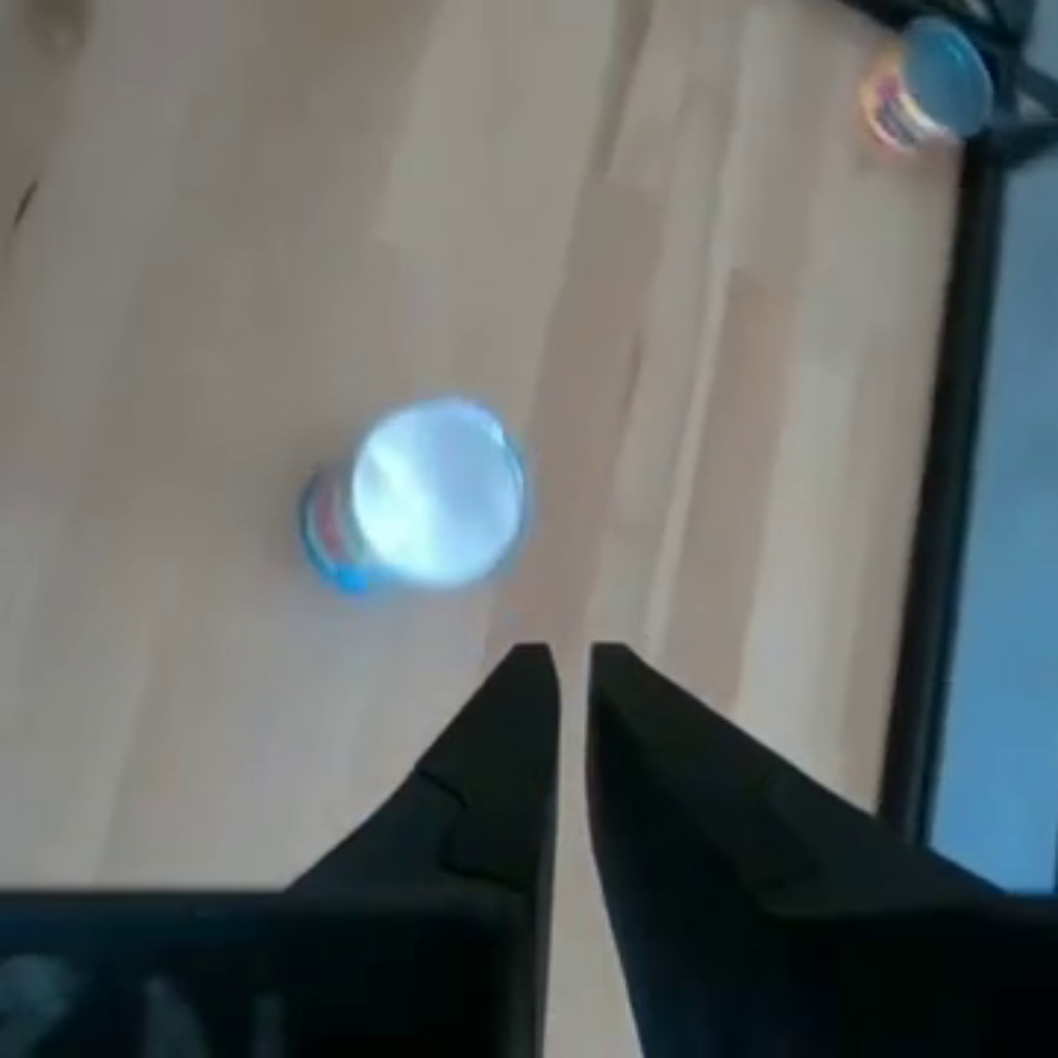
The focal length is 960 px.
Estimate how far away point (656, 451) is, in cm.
48.6
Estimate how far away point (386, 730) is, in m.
0.422
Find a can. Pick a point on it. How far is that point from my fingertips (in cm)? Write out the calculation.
Where the fingertips would meet: pixel (557, 680), depth ~ 10.9 cm
Can: pixel (412, 509), depth ~ 33.7 cm
Forward = object depth - fingertip depth = 33.7 - 10.9 = 22.8 cm
Right of the fingertips ~ -2.9 cm
Down from the fingertips ~ -2.1 cm
Straight-line distance = sqrt(forward**2 + right**2 + down**2) = sqrt(22.8**2 + (-2.9)**2 + (-2.1)**2) = 23.1 cm
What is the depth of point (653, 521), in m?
0.481
